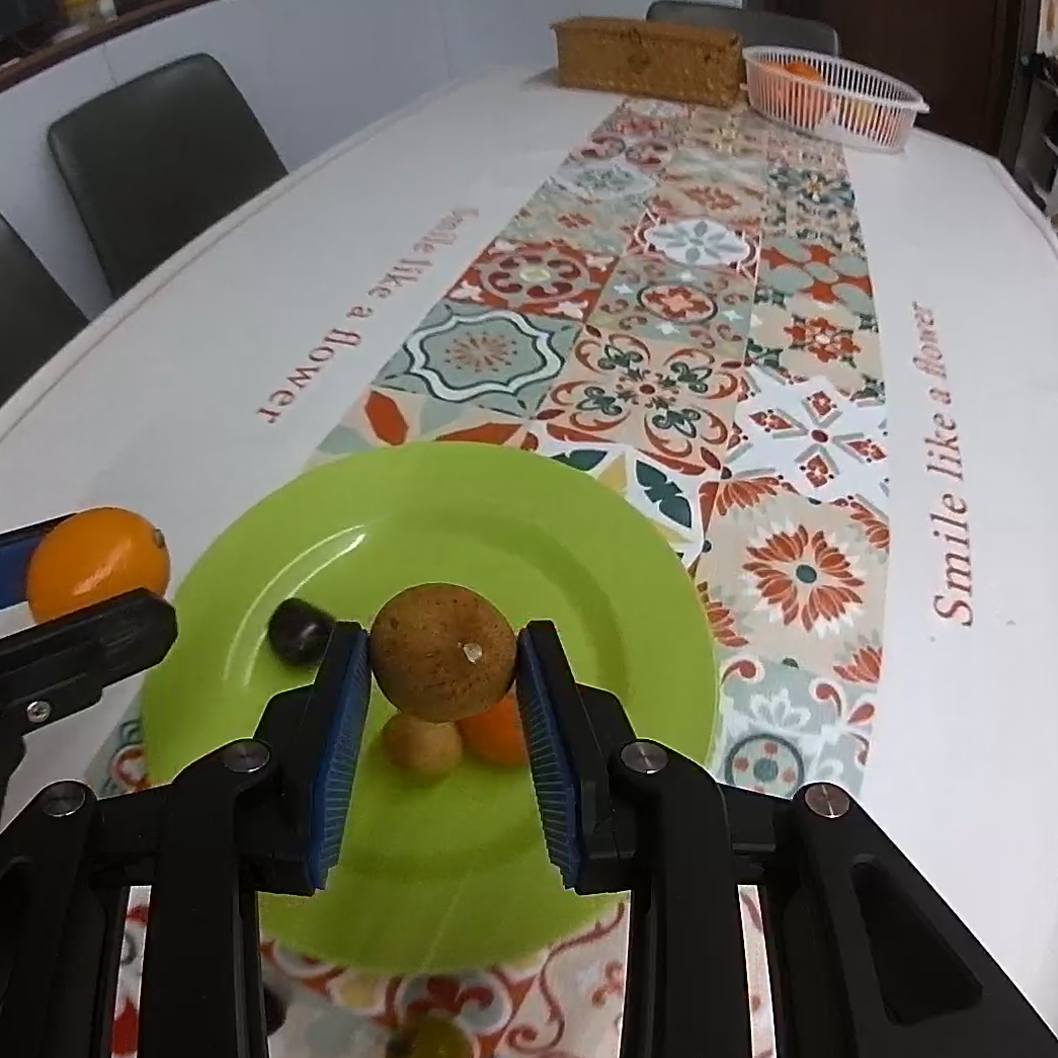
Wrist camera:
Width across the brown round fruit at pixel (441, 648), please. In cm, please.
2.6 cm
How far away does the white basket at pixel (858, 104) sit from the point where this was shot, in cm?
53.8 cm
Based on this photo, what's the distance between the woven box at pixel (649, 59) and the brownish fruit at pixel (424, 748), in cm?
83.9 cm
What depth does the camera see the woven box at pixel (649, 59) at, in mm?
662 mm
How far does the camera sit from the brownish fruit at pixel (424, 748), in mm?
188 mm
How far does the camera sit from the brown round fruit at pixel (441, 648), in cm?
10.5 cm
